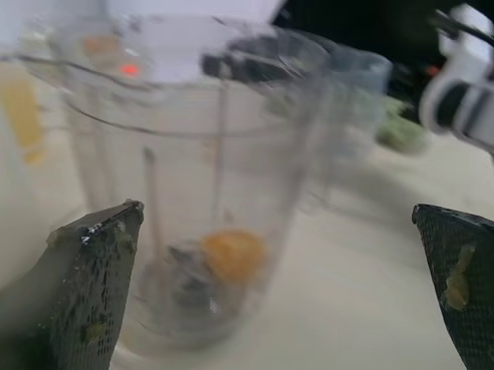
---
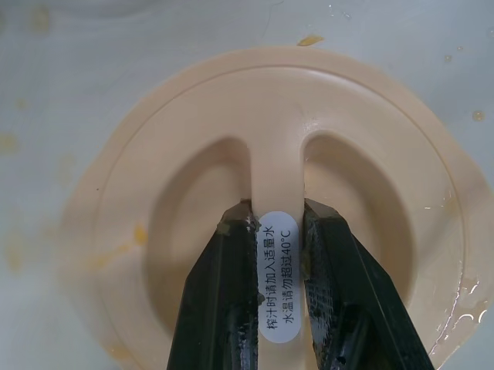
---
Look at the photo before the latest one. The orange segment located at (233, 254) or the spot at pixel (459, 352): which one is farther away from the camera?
the orange segment located at (233, 254)

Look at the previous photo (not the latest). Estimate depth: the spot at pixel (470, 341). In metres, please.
0.076 m

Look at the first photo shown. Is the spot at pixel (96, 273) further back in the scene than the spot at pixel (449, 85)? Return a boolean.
false

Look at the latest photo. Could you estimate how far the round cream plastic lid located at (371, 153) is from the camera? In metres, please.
0.097 m

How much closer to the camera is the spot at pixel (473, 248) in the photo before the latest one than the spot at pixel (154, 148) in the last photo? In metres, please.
0.023 m

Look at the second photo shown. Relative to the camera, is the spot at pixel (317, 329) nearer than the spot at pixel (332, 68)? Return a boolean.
true

